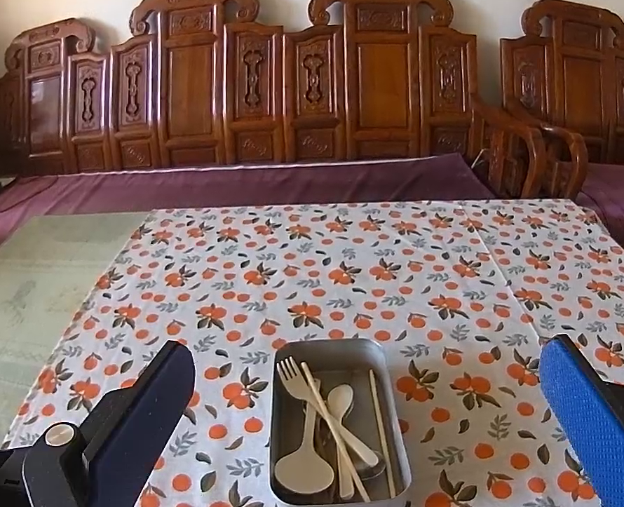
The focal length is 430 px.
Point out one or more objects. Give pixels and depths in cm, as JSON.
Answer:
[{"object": "fork", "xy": [292, 379], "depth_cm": 45.6}, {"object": "single stick", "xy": [380, 424], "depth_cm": 43.7}, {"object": "carved wooden sofa", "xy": [264, 94], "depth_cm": 146.3}, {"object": "table", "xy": [17, 341], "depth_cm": 56.4}, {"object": "broad spoon", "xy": [303, 466], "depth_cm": 37.6}, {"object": "orange-print tablecloth", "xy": [509, 305], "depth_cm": 59.2}]

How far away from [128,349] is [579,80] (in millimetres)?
1706

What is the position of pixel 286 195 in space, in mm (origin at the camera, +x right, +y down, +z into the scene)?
(-76, -166, 1249)

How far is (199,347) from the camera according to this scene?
564 mm

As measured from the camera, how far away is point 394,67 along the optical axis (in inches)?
55.18

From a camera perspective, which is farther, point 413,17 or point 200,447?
point 413,17

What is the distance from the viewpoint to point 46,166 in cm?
159.2

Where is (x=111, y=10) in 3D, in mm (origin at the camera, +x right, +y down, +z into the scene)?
(-843, -943, 1401)

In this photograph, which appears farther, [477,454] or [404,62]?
[404,62]

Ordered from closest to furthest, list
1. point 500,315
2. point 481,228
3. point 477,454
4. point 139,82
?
point 477,454 → point 500,315 → point 481,228 → point 139,82

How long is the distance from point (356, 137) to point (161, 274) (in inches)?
38.52

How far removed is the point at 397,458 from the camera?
15.61 inches

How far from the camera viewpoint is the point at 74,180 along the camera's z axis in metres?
1.485

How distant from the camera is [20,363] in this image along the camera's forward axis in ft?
1.716

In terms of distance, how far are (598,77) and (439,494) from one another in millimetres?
1672

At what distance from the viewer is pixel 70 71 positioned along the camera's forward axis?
1.472 metres

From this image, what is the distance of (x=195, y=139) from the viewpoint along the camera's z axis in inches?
59.99

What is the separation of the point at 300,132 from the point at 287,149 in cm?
7.5
